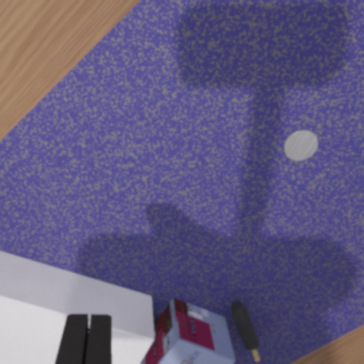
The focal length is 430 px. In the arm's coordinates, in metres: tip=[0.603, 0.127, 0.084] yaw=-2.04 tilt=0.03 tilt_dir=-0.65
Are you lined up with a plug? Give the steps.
Plug: pixel (245, 328)
Spot straight below the gripper: (107, 158)
Gap right in the image ≈ 0.092 m
Gap up in the image ≈ -0.119 m
Image right, in the arm's axes = (cos(yaw), sin(yaw)) = (cos(-2.04), sin(-2.04)) = (-0.452, -0.892)
Image up, in the arm's axes = (-sin(yaw), cos(yaw)) = (0.892, -0.452)
Move = gap right × image right + gap up × image up = 0.092 × (-0.452, -0.892) + (-0.119) × (0.892, -0.452) = (-0.148, -0.028) m
Goal = tip + move = (0.603, 0.127) + (-0.148, -0.028) = (0.455, 0.099) m
Distance to move = √((-0.148)² + (-0.028)²) = 0.151 m
Lined up (within 0.02 m)? 0.151 ≥ 0.02, so no
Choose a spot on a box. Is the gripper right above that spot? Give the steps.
Box: pixel (21, 310)
Spot straight below the gripper: (107, 158)
Gap right in the image ≈ -0.049 m
Gap up in the image ≈ -0.079 m
Image right, in the arm's axes = (cos(yaw), sin(yaw)) = (cos(-2.04), sin(-2.04)) = (-0.452, -0.892)
Image up, in the arm's axes = (-sin(yaw), cos(yaw)) = (0.892, -0.452)
Move = gap right × image right + gap up × image up = -0.049 × (-0.452, -0.892) + (-0.079) × (0.892, -0.452) = (-0.048, 0.079) m
Goal = tip + move = (0.603, 0.127) + (-0.048, 0.079) = (0.555, 0.206) m
Distance to move = √((-0.048)² + 0.079²) = 0.092 m
Lined up (within 0.02 m)? 0.092 ≥ 0.02, so no
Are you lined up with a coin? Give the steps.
Coin: pixel (300, 145)
Spot straight below the gripper: (107, 158)
Gap right in the image ≈ 0.105 m
Gap up in the image ≈ 0.011 m
Image right, in the arm's axes = (cos(yaw), sin(yaw)) = (cos(-2.04), sin(-2.04)) = (-0.452, -0.892)
Image up, in the arm's axes = (-sin(yaw), cos(yaw)) = (0.892, -0.452)
Move = gap right × image right + gap up × image up = 0.105 × (-0.452, -0.892) + 0.011 × (0.892, -0.452) = (-0.038, -0.099) m
Goal = tip + move = (0.603, 0.127) + (-0.038, -0.099) = (0.565, 0.028) m
Distance to move = √((-0.038)² + (-0.099)²) = 0.106 m
Lined up (within 0.02 m)? 0.106 ≥ 0.02, so no
